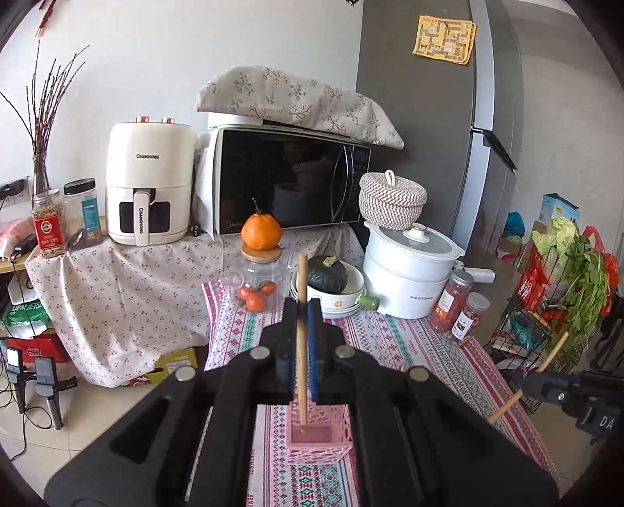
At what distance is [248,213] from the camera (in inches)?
21.32

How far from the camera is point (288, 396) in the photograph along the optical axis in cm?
6.6

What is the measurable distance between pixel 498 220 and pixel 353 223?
74.3 centimetres

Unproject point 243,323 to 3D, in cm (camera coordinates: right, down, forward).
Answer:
(-11.4, 15.3, 44.3)

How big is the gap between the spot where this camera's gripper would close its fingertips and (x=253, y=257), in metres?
0.333

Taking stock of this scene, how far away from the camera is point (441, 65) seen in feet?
1.704

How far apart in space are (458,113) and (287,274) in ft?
2.278

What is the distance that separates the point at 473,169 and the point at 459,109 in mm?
197

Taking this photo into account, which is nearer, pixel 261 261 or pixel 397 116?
pixel 261 261

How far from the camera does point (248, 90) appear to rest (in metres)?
0.392

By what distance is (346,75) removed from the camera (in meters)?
0.832

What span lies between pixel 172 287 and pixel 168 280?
0.025 m

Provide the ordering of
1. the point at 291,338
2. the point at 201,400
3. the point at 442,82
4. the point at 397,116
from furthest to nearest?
the point at 397,116, the point at 442,82, the point at 291,338, the point at 201,400

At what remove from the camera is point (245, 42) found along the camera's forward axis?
0.596 metres

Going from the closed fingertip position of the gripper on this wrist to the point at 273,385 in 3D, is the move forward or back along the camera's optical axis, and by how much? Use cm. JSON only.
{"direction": "back", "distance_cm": 6.3}

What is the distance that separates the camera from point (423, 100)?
24.46 inches

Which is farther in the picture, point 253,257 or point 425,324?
point 425,324

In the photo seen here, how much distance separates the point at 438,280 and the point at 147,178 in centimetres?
66.4

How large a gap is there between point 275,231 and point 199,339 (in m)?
0.409

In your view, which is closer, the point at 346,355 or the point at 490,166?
the point at 346,355

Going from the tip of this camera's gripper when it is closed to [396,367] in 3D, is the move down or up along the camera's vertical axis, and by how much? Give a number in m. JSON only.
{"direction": "down", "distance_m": 0.191}

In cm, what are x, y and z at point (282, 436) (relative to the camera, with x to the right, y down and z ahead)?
(-2.5, 25.9, 24.7)

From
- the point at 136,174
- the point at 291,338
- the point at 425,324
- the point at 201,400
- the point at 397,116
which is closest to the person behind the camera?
the point at 201,400

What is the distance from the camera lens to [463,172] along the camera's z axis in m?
0.575

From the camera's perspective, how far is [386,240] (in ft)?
1.537

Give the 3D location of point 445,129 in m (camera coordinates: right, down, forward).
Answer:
(0.453, -0.364, 0.589)

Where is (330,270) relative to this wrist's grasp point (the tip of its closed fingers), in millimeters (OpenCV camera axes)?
(59, 15, 352)
